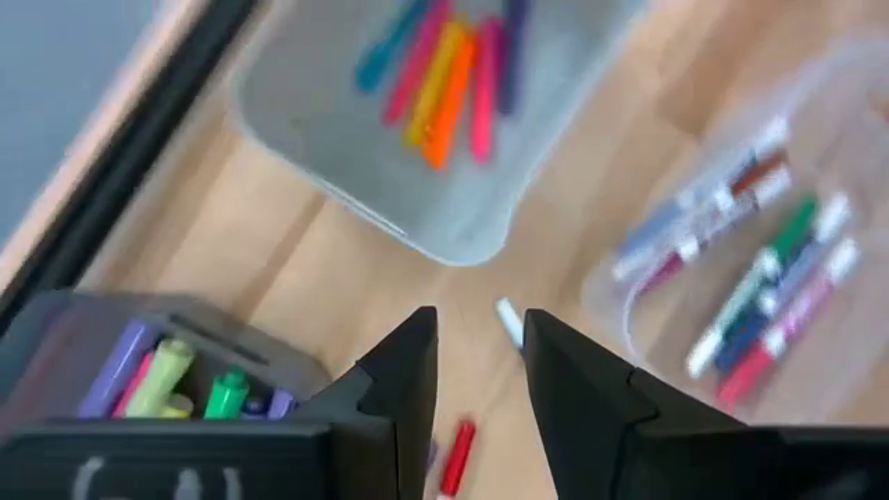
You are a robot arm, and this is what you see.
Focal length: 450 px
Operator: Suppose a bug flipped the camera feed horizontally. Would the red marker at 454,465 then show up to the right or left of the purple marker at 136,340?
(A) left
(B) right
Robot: (A)
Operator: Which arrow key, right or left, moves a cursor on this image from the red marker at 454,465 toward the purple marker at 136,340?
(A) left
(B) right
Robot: (A)
